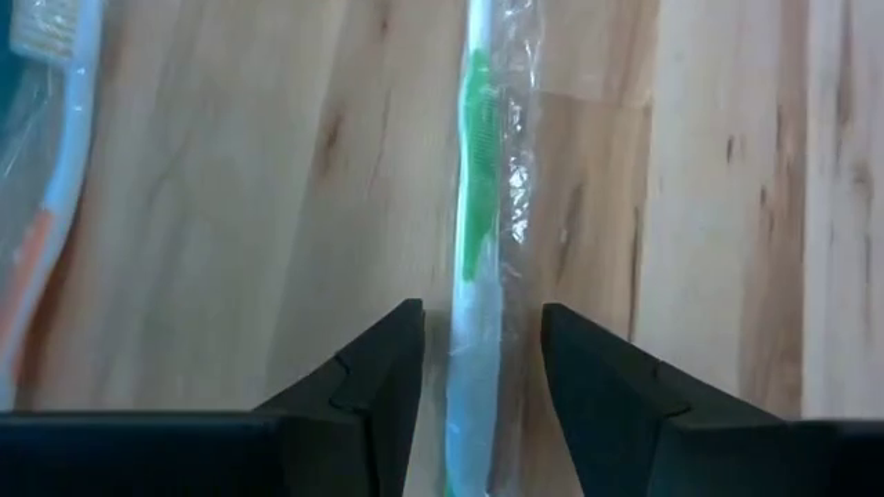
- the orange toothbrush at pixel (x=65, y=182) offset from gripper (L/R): 10.3 centimetres to the left.
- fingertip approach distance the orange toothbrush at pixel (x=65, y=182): 1.0 centimetres.
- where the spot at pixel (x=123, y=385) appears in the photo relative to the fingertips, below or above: Below.
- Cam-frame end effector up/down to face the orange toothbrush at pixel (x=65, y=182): Up.
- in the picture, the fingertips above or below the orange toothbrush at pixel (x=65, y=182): Below.
